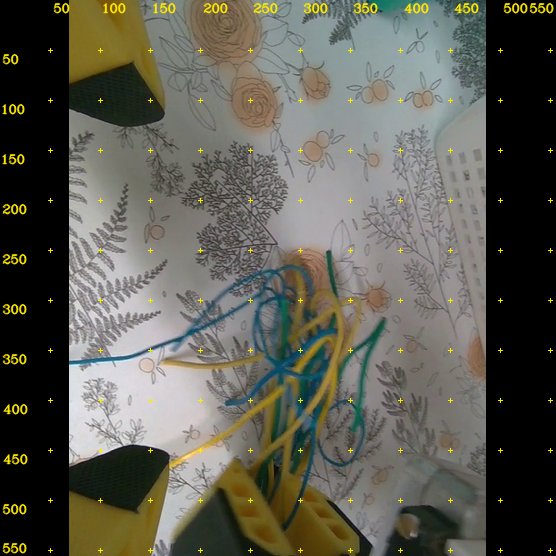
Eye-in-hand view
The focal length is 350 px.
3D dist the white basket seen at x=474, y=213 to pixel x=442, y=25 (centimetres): 12.7
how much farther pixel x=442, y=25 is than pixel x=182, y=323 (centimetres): 3.0
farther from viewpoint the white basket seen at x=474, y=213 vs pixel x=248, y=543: white basket seen at x=474, y=213
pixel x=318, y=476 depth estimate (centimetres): 23.9
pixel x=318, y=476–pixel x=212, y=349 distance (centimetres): 12.0
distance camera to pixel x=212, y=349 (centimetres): 20.5
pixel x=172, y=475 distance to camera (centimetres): 20.6
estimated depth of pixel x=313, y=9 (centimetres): 20.0
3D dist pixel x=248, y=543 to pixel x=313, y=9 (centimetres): 26.1
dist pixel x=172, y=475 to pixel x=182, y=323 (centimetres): 9.1
